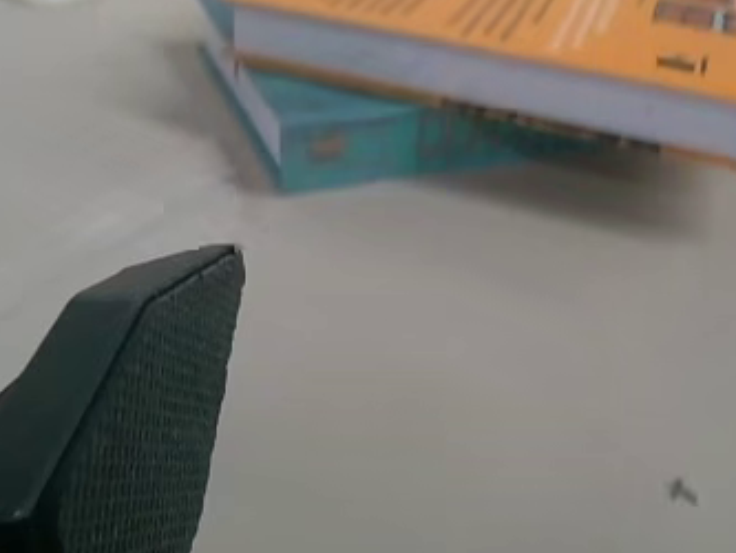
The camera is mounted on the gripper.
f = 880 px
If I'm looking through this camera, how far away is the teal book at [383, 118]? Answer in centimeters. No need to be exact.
Approximately 33 cm
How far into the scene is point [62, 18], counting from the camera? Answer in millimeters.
Approximately 448 mm
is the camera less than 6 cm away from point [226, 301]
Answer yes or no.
No
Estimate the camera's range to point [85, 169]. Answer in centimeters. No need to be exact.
Approximately 33 cm
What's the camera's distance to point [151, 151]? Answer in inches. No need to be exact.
Approximately 14 in
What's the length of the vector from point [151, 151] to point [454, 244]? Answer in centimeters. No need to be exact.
Approximately 13 cm
